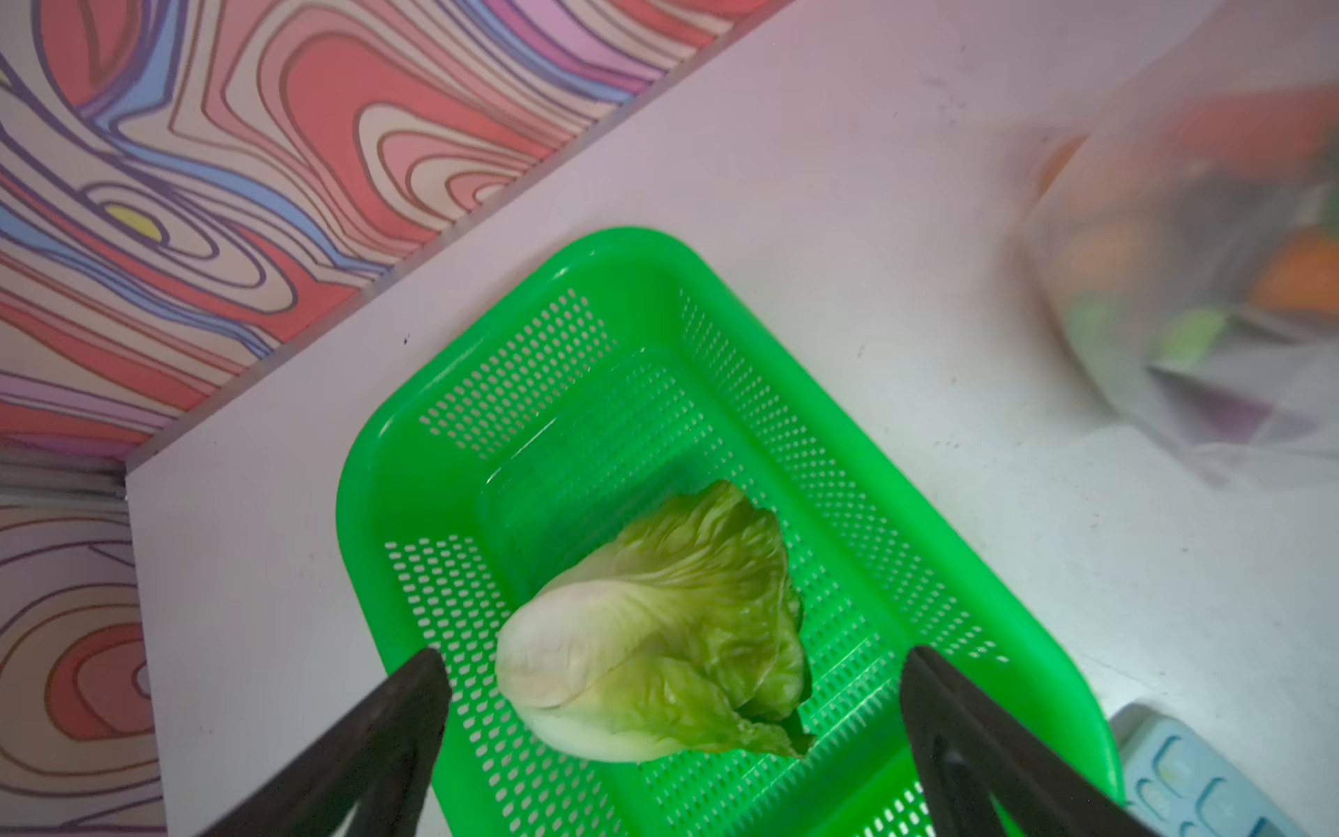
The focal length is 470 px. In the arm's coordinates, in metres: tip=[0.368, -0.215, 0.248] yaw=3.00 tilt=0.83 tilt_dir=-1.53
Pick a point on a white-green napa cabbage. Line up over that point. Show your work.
White-green napa cabbage: pixel (652, 637)
Spot straight below the gripper: (727, 628)
Error right in the image ≈ -0.038 m
Error up in the image ≈ -0.005 m
Image right, in the arm's axes = (cos(yaw), sin(yaw)) = (cos(3.00), sin(3.00)) = (-0.990, 0.141)
Image up, in the arm's axes = (-sin(yaw), cos(yaw)) = (-0.141, -0.990)
Move = error right · image right + error up · image up = -0.038 · (-0.990, 0.141) + (-0.005) · (-0.141, -0.990) = (0.038, 0.000) m
New position = tip + move = (0.368, -0.215) + (0.038, 0.000) = (0.406, -0.215) m
Length of the move = √(0.038² + 0.000²) = 0.038 m
Lined up to begin with (within 0.02 m)? 0.038 ≥ 0.02, so no
